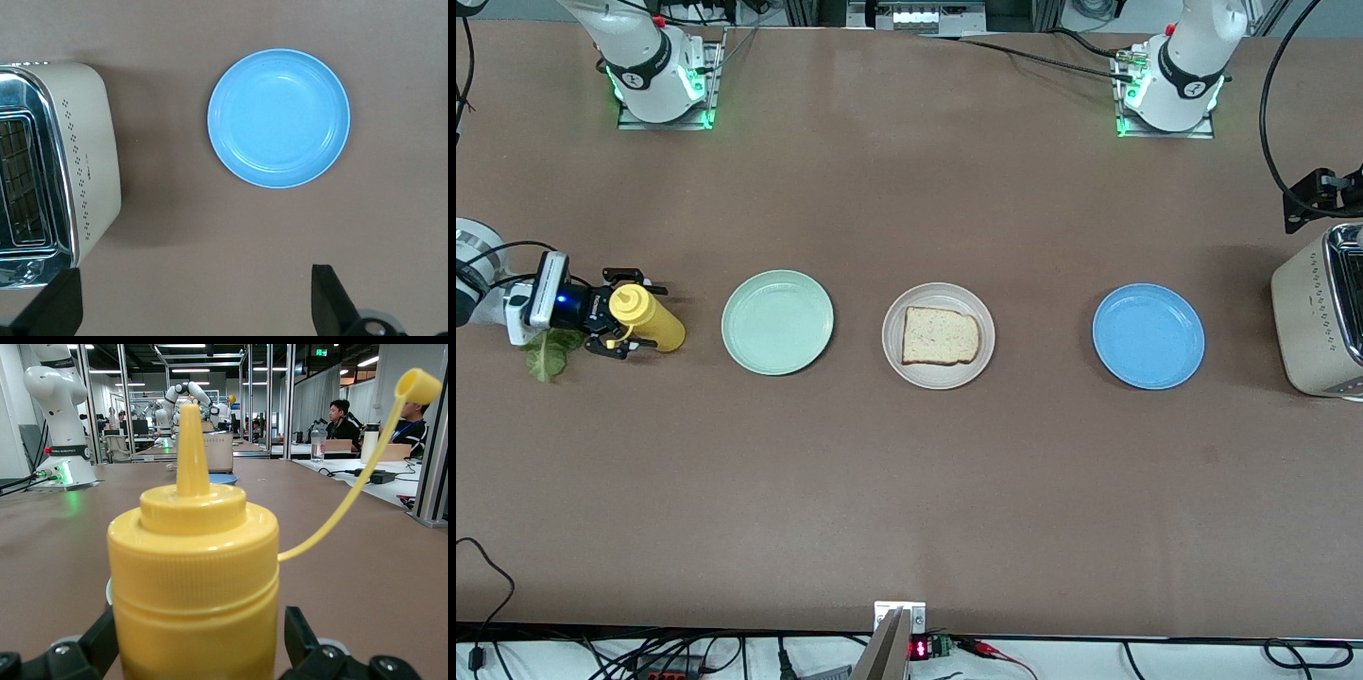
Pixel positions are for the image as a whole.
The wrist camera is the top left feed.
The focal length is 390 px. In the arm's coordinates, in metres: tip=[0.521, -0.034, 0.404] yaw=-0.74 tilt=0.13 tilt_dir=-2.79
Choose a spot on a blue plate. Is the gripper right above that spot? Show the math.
Blue plate: at (279, 118)
Spot straight below the gripper: (232, 113)
Error right in the picture ≈ 0.065 m
Error up in the picture ≈ -0.009 m
Picture right, in the arm's axes = (cos(yaw), sin(yaw)) = (cos(-0.74), sin(-0.74)) = (0.738, -0.674)
Picture up, in the arm's axes = (-sin(yaw), cos(yaw)) = (0.674, 0.738)
Move = error right · picture right + error up · picture up = 0.065 · (0.738, -0.674) + (-0.009) · (0.674, 0.738) = (0.042, -0.050) m
Target = tip + move = (0.521, -0.034) + (0.042, -0.050) = (0.563, -0.084) m
Length of the move = √(0.042² + (-0.050)²) = 0.065 m
Lined up (within 0.02 m)? 0.065 ≥ 0.02, so no
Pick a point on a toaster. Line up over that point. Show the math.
Toaster: at (91, 172)
Spot straight below the gripper: (232, 113)
Error right in the picture ≈ -0.169 m
Error up in the picture ≈ -0.053 m
Picture right, in the arm's axes = (cos(yaw), sin(yaw)) = (cos(-0.74), sin(-0.74)) = (0.738, -0.674)
Picture up, in the arm's axes = (-sin(yaw), cos(yaw)) = (0.674, 0.738)
Move = error right · picture right + error up · picture up = -0.169 · (0.738, -0.674) + (-0.053) · (0.674, 0.738) = (-0.160, 0.075) m
Target = tip + move = (0.521, -0.034) + (-0.160, 0.075) = (0.361, 0.041) m
Length of the move = √((-0.160)² + 0.075²) = 0.177 m
Lined up before the move (within 0.02 m)? 0.177 ≥ 0.02, so no
